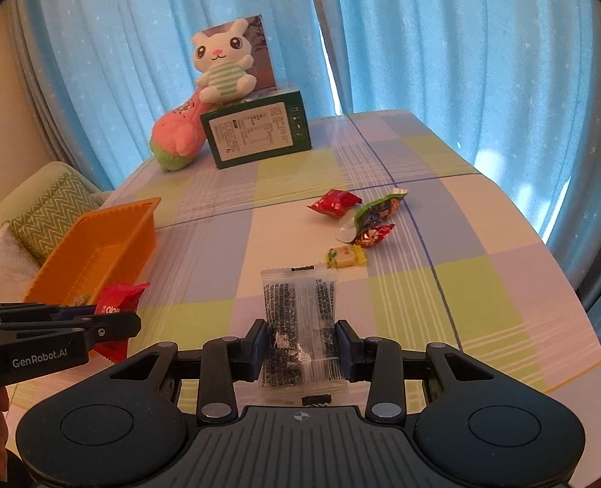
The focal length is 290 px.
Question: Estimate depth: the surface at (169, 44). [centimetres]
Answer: 72

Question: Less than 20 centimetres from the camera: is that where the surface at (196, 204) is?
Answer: No.

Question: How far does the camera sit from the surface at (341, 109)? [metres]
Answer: 0.77

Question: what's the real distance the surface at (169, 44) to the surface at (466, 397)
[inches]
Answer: 43

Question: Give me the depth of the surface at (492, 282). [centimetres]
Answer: 26

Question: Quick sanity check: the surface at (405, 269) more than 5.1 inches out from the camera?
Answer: Yes.

